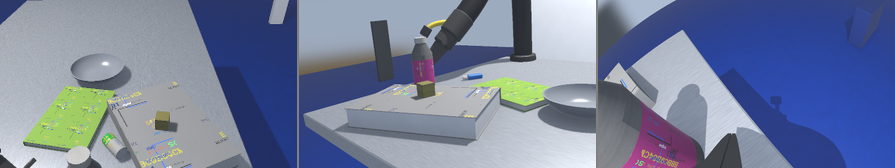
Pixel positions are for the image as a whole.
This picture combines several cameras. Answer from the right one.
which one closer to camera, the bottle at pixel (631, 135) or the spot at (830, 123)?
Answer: The bottle at pixel (631, 135) sits closer.
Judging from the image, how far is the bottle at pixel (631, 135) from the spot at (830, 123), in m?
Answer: roughly 0.834 meters
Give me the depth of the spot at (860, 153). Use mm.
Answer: Maybe 533 millimeters.
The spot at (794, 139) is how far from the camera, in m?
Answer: 0.685 meters, roughly.
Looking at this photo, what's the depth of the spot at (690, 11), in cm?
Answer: Around 223.0 centimeters.
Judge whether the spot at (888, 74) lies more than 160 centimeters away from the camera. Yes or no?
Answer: no
